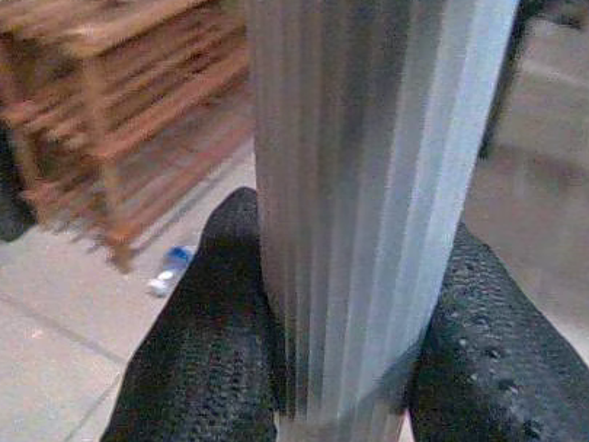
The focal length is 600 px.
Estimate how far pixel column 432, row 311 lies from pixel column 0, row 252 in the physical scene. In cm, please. Approximately 113.1 centimetres.
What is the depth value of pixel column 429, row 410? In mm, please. Approximately 70 millimetres.
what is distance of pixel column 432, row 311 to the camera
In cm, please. Approximately 7.0 centimetres.
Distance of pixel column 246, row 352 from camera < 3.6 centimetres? No.
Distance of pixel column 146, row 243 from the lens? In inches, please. Approximately 43.1 inches.
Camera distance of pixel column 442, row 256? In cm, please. Approximately 6.4 centimetres.
